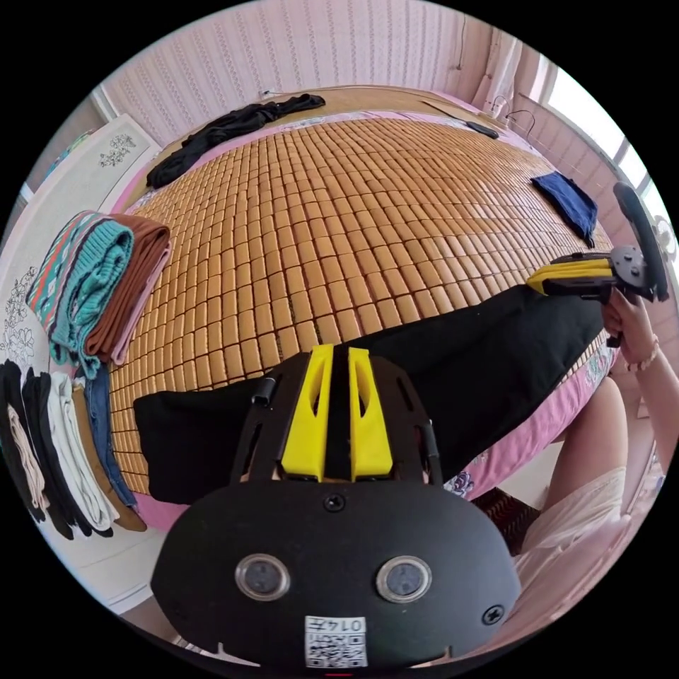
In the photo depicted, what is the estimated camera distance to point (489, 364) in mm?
217

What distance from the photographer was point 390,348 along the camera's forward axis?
0.225m

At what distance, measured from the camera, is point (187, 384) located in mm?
237

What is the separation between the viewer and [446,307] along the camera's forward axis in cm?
24.2

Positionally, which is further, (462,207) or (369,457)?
(462,207)

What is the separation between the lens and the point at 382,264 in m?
0.261

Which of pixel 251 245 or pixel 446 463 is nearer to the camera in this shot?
pixel 446 463

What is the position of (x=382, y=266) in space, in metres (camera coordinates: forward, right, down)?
(0.261, 0.057, -0.111)

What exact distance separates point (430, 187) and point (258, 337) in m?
0.429

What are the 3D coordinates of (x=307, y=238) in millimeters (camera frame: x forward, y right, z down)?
(276, -52, -164)

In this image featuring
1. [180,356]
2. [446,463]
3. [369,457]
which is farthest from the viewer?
[180,356]

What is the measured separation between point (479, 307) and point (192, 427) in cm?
42.7

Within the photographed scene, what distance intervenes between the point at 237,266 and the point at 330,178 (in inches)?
9.96

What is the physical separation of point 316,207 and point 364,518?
38.0cm

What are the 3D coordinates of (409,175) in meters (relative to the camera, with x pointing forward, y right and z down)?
(0.314, 0.144, -0.360)

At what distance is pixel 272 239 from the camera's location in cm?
27.9

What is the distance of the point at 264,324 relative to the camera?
0.814ft

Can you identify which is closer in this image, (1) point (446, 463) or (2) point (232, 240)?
(1) point (446, 463)

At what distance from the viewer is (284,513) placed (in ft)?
0.140

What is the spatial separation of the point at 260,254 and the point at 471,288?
0.322m

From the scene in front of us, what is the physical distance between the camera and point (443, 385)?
0.214 meters

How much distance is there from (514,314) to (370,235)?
25.1 cm

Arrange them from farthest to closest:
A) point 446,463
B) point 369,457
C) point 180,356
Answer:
point 180,356 > point 446,463 > point 369,457
